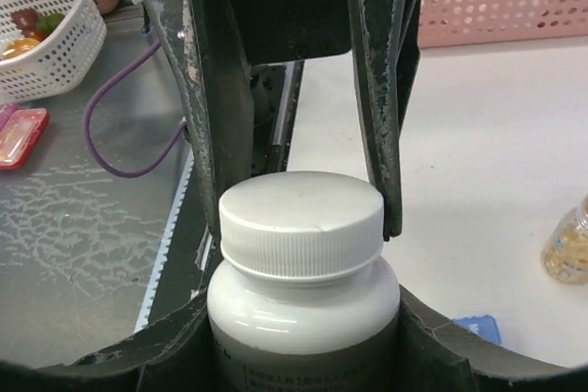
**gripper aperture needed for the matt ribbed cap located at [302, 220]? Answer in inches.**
1.4

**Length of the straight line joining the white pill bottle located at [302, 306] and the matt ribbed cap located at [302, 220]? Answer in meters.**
0.019

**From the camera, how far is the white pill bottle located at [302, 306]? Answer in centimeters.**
8.5

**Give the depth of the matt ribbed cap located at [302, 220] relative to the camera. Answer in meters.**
0.081

